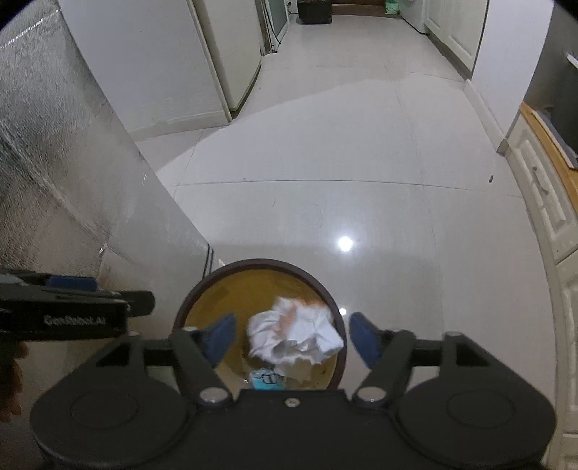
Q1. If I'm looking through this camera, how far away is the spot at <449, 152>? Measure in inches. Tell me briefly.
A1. From the viewpoint of this photo, the spot at <449, 152> is 30.8 inches away.

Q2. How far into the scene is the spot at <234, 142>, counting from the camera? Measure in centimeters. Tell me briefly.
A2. From the lens, the spot at <234, 142> is about 89.6 centimeters away.

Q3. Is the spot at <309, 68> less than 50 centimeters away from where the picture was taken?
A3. no

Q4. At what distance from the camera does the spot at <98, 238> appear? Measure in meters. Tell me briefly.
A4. The camera sees the spot at <98, 238> at a depth of 0.294 meters.

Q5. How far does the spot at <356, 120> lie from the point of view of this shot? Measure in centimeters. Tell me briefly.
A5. Seen from the camera, the spot at <356, 120> lies at a depth of 88.7 centimeters.

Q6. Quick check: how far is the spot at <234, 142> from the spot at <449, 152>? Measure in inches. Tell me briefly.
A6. The distance from the spot at <234, 142> to the spot at <449, 152> is 30.0 inches.

